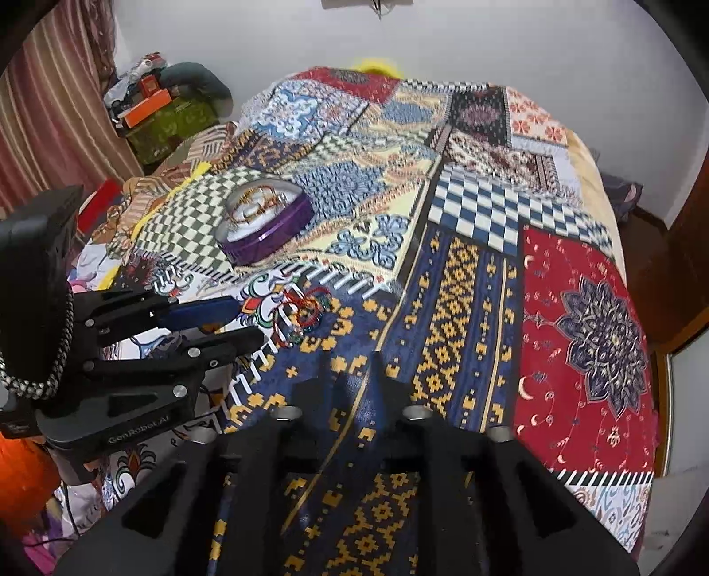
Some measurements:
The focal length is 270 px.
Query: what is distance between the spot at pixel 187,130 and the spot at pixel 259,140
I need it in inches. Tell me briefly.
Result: Around 48.9 in.
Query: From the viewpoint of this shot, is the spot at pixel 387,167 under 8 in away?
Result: No
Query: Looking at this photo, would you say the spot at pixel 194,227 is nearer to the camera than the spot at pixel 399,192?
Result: No
